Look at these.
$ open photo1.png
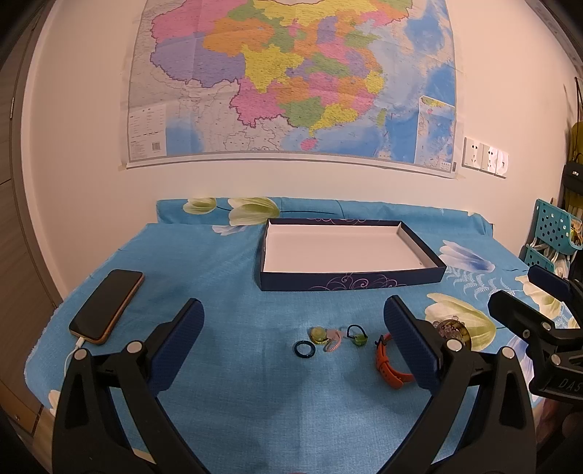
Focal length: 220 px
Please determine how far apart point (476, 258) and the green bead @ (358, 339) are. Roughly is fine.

38 centimeters

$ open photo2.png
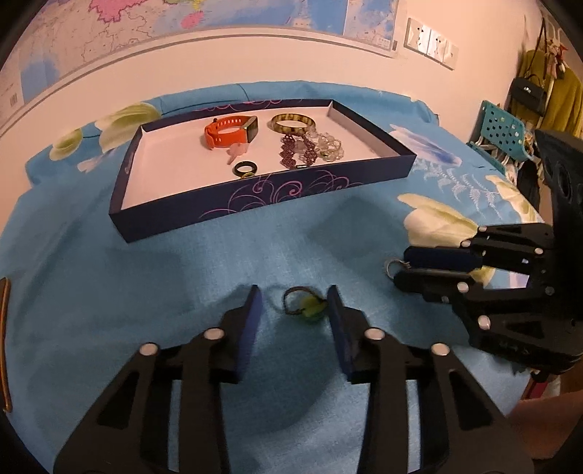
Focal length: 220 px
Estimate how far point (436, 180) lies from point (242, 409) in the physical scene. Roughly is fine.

31 centimeters

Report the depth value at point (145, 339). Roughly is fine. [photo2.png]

10 centimeters

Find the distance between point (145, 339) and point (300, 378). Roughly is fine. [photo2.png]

9 centimeters

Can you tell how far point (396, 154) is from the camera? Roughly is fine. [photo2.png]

24 centimeters

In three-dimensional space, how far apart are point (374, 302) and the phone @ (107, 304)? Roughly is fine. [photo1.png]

37 centimeters

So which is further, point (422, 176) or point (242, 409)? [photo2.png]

point (422, 176)

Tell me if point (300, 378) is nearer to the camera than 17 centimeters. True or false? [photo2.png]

true

